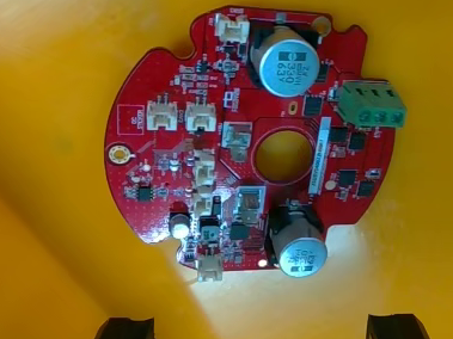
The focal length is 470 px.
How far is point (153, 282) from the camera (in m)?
0.177
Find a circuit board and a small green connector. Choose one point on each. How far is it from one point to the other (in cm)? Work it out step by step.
Circuit board: at (185, 150), depth ≈ 13.9 cm
Small green connector: at (356, 103), depth ≈ 13.4 cm
Difference in the image plane ≈ 5.1 cm
Depth difference = 13.9 - 13.4 = 0.5 cm
Distance = sqrt(difference in the image plane^2 + depth difference^2) = sqrt(5.1^2 + 0.5^2) = 5.1 cm
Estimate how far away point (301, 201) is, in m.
0.156
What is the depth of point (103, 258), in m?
0.172
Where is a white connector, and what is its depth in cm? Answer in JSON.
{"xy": [194, 116], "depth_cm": 12.9}
